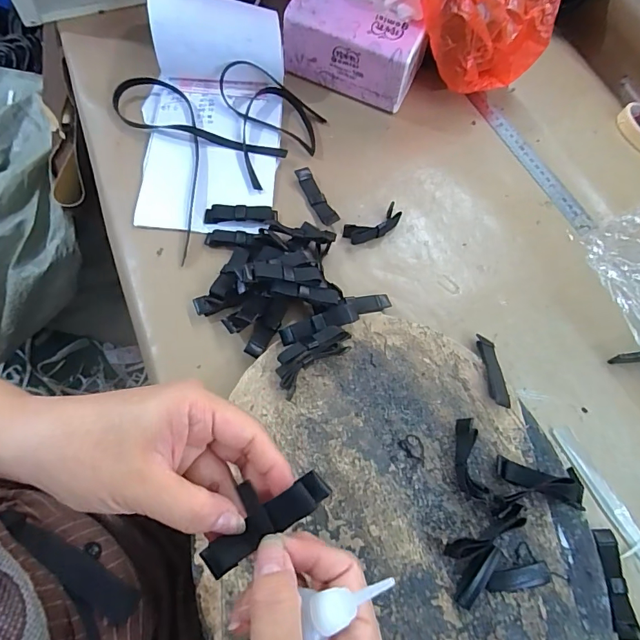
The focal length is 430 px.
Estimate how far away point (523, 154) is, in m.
0.488
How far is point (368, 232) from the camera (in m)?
0.423
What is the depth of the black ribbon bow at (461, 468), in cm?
33.3
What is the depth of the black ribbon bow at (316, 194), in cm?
44.4
